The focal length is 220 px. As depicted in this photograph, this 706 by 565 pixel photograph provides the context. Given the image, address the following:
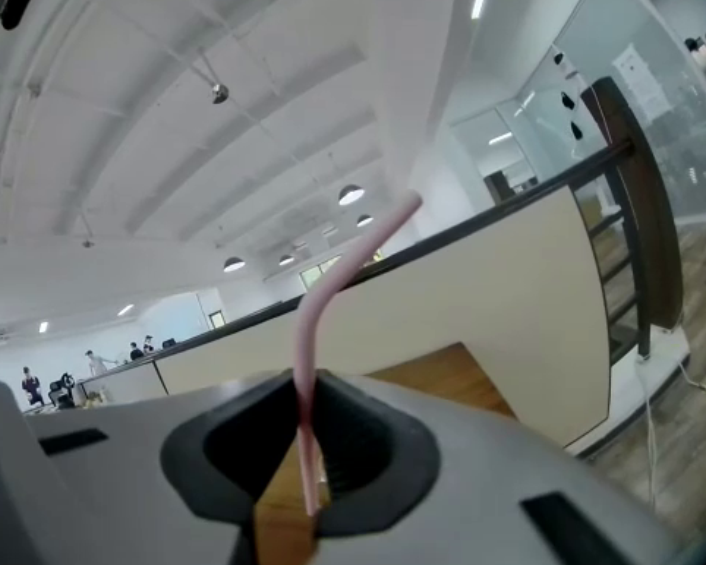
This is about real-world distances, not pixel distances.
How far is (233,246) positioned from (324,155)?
323.2 centimetres

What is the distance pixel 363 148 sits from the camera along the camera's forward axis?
14.491ft

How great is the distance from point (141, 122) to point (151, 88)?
0.535m

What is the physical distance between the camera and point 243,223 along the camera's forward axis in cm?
492.4

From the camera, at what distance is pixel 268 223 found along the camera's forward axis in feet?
16.746

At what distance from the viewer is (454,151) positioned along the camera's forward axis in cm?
279.1

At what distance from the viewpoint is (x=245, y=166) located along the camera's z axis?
3.321 meters

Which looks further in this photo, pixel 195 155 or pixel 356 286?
pixel 195 155

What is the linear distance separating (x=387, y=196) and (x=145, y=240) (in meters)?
6.047

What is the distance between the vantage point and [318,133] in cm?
350.8

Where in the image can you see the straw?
(330,289)

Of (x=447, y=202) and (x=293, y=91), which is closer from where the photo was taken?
(x=293, y=91)

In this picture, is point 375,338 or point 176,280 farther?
point 176,280

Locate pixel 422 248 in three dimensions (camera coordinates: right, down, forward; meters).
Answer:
(0.196, -0.094, 0.616)

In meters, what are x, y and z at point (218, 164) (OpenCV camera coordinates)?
(-2.198, -1.981, 2.942)

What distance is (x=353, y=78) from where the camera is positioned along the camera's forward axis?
2592mm

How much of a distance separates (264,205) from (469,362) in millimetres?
5262

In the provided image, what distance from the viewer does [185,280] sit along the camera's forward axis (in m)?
4.176
